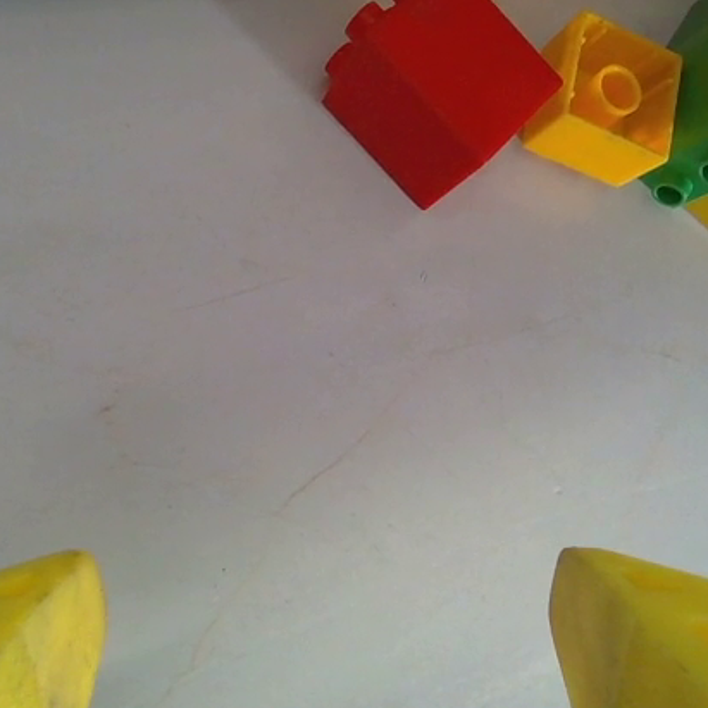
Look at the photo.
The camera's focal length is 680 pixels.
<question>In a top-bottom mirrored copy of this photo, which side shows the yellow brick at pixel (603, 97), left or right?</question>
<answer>right</answer>
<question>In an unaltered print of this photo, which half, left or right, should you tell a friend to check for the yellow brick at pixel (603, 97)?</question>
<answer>right</answer>
